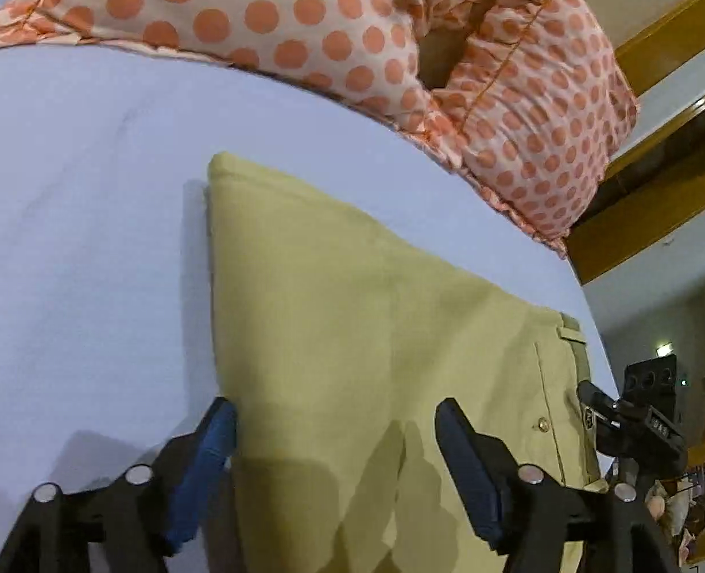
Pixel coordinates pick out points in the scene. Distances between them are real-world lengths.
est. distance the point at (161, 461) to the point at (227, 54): 27.5 centimeters
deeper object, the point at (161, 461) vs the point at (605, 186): the point at (605, 186)
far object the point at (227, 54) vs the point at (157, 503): the point at (227, 54)
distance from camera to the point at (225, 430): 9.2 centimeters
